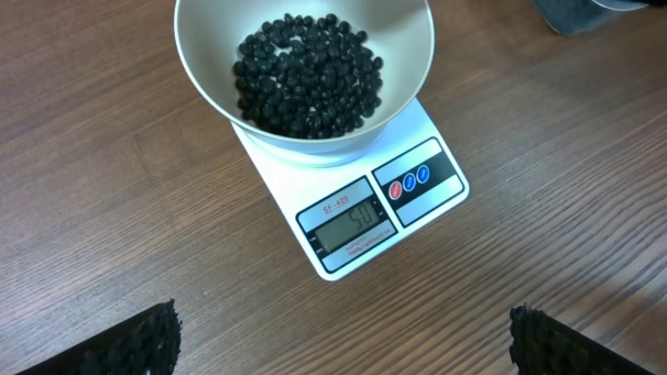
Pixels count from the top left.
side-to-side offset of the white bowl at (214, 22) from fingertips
10.0 cm left.
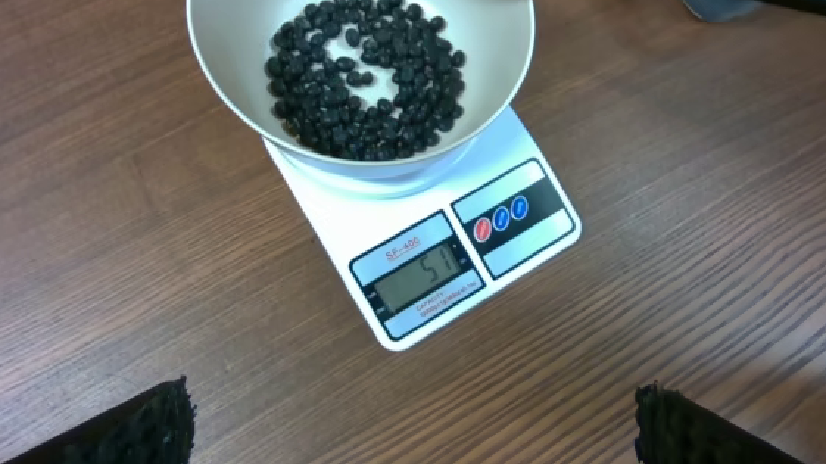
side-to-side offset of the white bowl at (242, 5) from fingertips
9.9 cm left.
